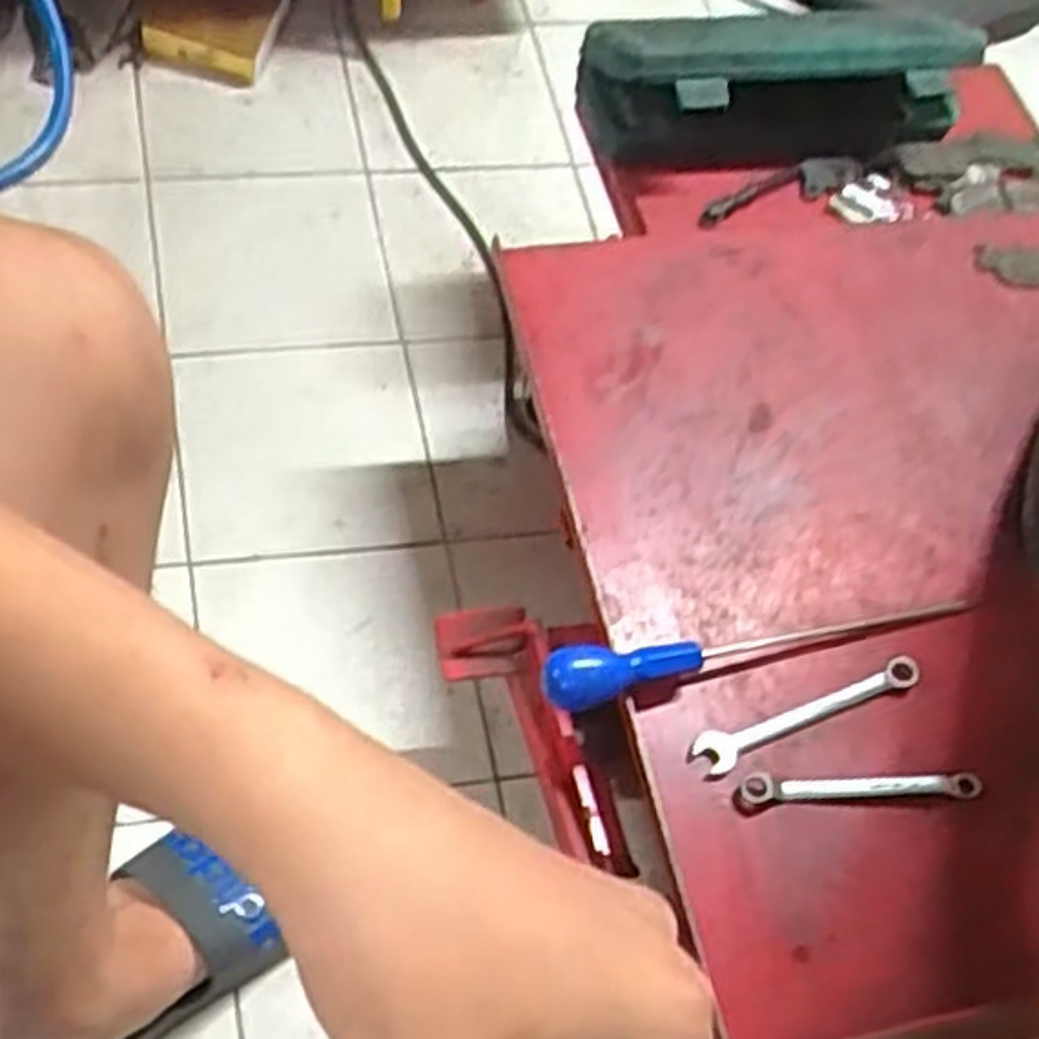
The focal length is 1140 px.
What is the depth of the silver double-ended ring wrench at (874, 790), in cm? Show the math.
Edges: (735, 792), (983, 789)
True size across the view: about 13.7 cm
Size in the image = sqrt((983 - 735)^2 + (792 - 789)^2) = 248 px
Depth = focal length * true size / size in the image = 1140 * 13.7 / 248 = 63.0 cm
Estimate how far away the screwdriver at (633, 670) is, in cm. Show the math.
Edges: (542, 679), (968, 608)
True size across the view: about 24.5 cm
Size in the image = sqrt((968 - 542)^2 + (679 - 608)^2) = 432 px
Depth = focal length * true size / size in the image = 1140 * 24.5 / 432 = 64.7 cm
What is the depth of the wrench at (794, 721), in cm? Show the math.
Edges: (692, 763), (913, 659)
True size across the view: about 13.8 cm
Size in the image = sqrt((913 - 692)^2 + (763 - 659)^2) = 244 px
Depth = focal length * true size / size in the image = 1140 * 13.8 / 244 = 64.5 cm
